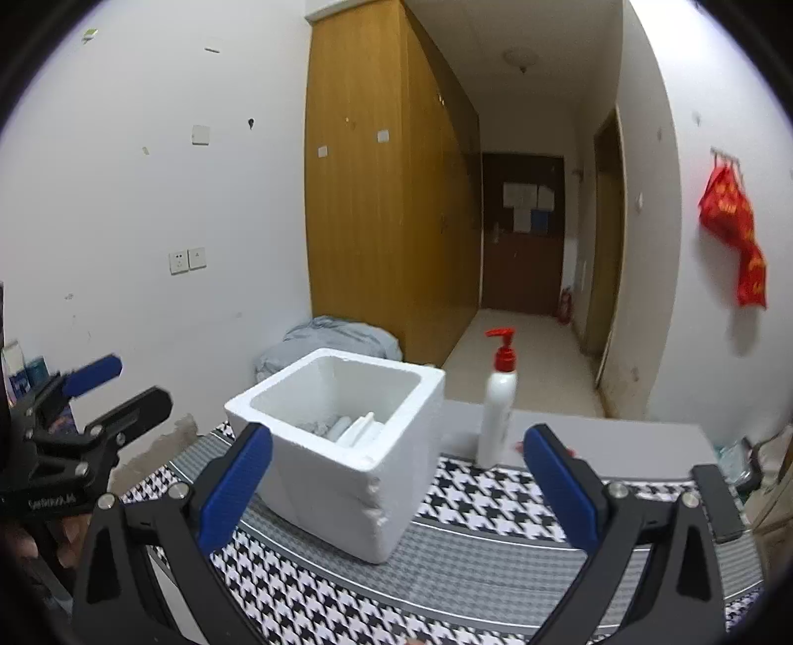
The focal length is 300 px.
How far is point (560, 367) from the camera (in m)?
2.260
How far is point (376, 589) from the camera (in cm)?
22.8
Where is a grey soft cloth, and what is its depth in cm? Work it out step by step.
Position in the image: (331, 332)
Edges: (263, 353), (389, 333)
Size in pixels = sqrt((389 - 263)^2 + (353 - 333)^2) = 128 px
Physical size ≈ 64.0 cm
Distance = focal length * physical size / size in pixels = 300 * 64.0 / 128 = 150.0 cm
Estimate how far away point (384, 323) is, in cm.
158.2
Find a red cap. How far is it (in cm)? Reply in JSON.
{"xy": [505, 356], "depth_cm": 35.6}
